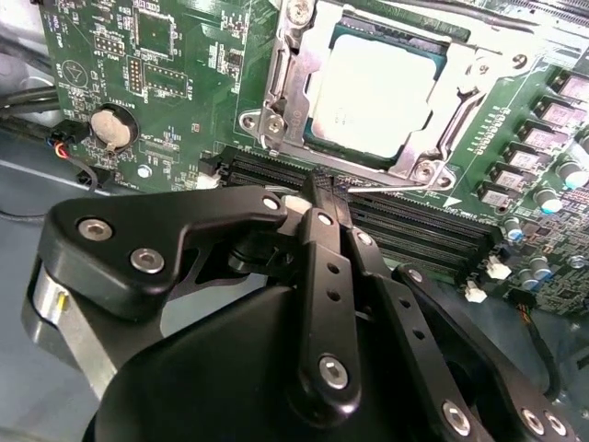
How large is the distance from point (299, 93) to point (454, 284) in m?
0.137

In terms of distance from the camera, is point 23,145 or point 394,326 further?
point 23,145

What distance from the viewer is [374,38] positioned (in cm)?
13.0

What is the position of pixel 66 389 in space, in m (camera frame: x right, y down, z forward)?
(-0.082, 0.061, 0.131)

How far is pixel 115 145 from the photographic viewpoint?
7.22 inches

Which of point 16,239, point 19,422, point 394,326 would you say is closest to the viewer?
point 394,326

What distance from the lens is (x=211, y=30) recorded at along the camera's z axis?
0.145 metres

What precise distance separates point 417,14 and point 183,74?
97mm

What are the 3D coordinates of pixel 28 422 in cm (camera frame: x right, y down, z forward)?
(-8.9, 6.8, 12.1)

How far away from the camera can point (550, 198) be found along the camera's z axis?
15.6cm

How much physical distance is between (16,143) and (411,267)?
23.3 cm

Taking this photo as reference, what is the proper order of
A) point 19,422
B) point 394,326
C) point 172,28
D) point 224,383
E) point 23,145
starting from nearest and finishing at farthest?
point 224,383 < point 394,326 < point 19,422 < point 172,28 < point 23,145

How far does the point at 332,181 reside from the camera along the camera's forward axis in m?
0.157

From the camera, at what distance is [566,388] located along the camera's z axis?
0.569 ft

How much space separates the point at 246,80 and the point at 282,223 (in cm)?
7.6

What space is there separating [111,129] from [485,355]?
17.9cm

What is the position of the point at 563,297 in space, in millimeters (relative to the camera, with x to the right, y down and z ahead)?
(151, 44, 201)

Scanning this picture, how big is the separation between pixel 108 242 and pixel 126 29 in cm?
12.1

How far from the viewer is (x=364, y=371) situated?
0.076m

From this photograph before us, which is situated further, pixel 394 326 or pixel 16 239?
pixel 16 239

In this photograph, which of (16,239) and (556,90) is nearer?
(556,90)

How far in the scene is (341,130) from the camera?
153mm

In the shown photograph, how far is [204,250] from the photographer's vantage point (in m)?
0.096
